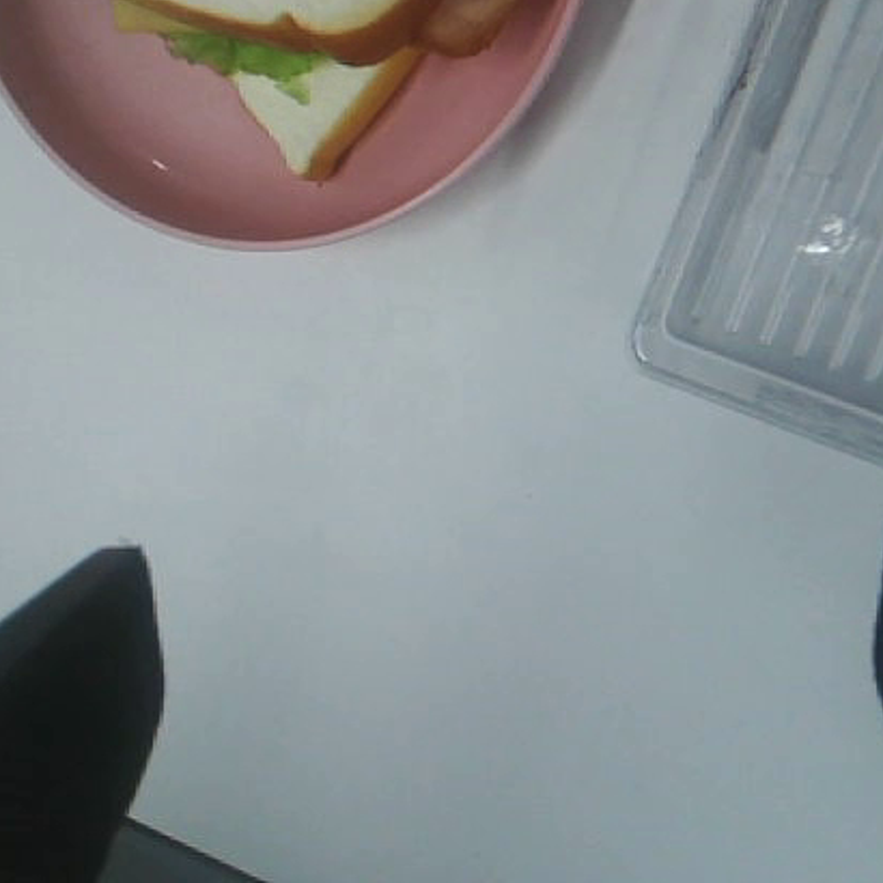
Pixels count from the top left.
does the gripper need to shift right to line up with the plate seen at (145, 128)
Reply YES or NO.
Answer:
NO.
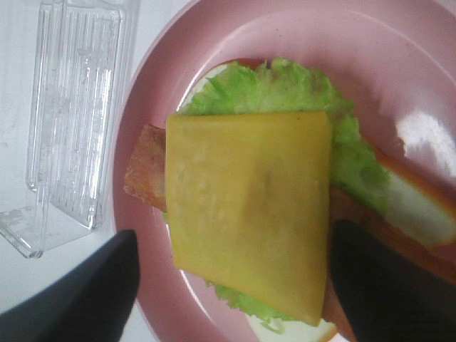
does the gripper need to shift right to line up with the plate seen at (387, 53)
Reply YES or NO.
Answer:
YES.
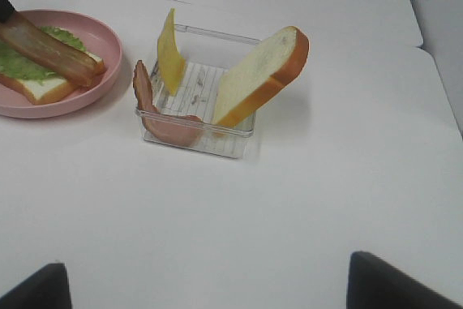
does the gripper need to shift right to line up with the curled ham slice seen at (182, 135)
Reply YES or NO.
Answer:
NO.
